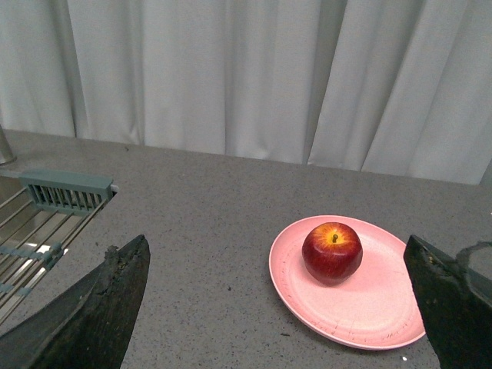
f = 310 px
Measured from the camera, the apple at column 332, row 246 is 40.1 cm away.
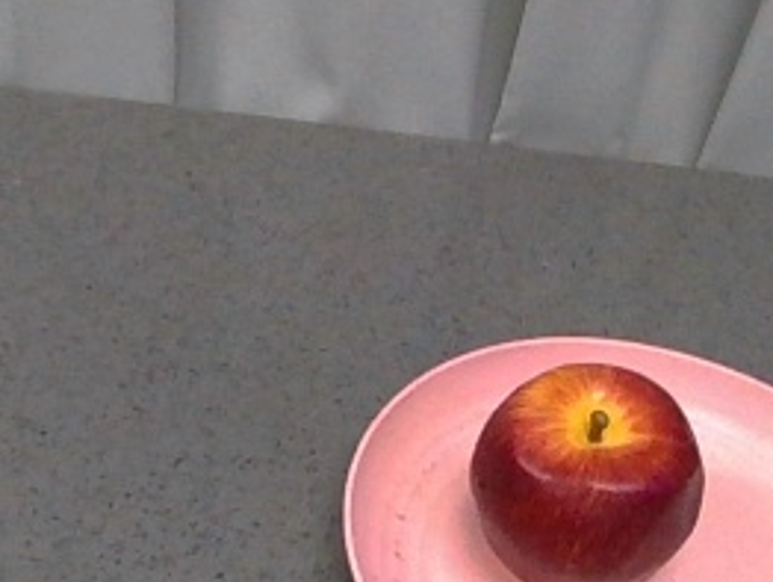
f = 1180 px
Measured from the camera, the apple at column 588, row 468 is 39.8 cm away.
